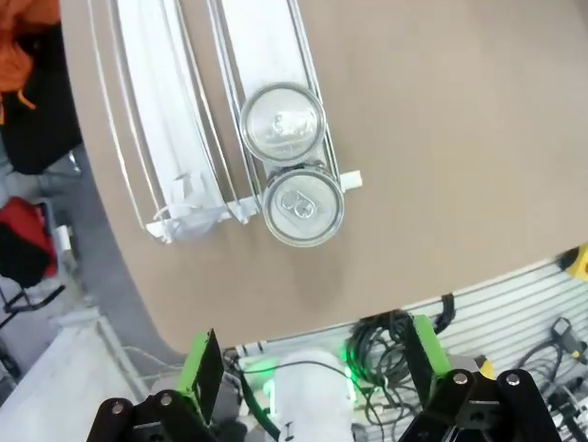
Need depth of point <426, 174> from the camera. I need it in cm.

about 37.1 cm

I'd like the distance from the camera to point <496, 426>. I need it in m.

about 0.080 m

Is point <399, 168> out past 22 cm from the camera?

yes

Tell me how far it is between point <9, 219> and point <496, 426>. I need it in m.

about 1.498 m

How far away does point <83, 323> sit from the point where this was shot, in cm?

about 141.7 cm

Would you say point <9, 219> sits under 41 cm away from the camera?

no

